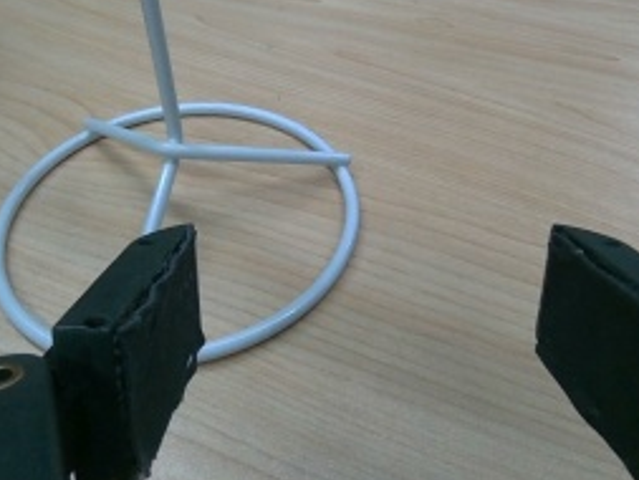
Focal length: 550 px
Pixel (296, 261) or pixel (569, 289): which one is nearer the camera? Tell me briefly.
Should be pixel (569, 289).
Pixel (508, 319) or pixel (94, 3): which one is nearer the camera? Tell me briefly.
Should be pixel (508, 319).
Pixel (185, 107) or pixel (463, 357): which one is nearer the camera? Tell me briefly.
Should be pixel (463, 357).
Roughly how far is pixel (609, 24) from pixel (569, 289) in the actual scene? Tell me briefly.
My estimate is 292 mm.
In this image, is pixel (609, 24) over 400 mm away from the camera? Answer yes or no.
No.
How far is it from pixel (296, 261) over to pixel (508, 319)? Tell me briefly.
74 mm
How far is it from pixel (185, 107) over to pixel (94, 3)? Tell me briefly.
roughly 139 mm
